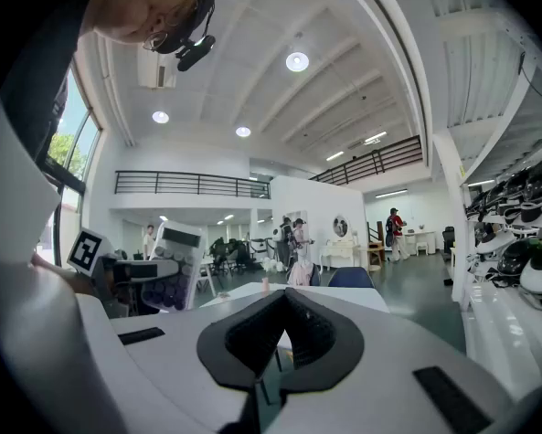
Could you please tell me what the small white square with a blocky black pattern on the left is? It looks like a printed fiducial marker, the kind used for visual tracking.
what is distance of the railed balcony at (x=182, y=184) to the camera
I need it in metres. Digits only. 4.41
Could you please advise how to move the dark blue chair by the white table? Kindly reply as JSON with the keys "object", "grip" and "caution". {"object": "dark blue chair", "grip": "hold the top of the backrest firmly", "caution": "pull it slowly away from the table and check that nobody is close by"}
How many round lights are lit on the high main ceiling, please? Three round lights
